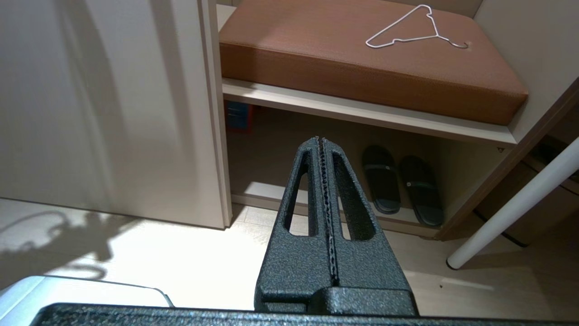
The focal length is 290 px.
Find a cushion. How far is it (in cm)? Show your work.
Pixel: (292, 45)
Endpoints: (224, 25), (516, 75)
Span in the image = √((516 − 224)² + (75 − 25)²) = 296 px
Real span ≈ 65.7 cm
Distance from the camera = focal length × real span ÷ span in the image = 290 × 65.7 ÷ 296 = 64.4 cm
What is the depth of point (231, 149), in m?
1.010
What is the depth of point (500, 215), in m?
0.695
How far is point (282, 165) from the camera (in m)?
0.989
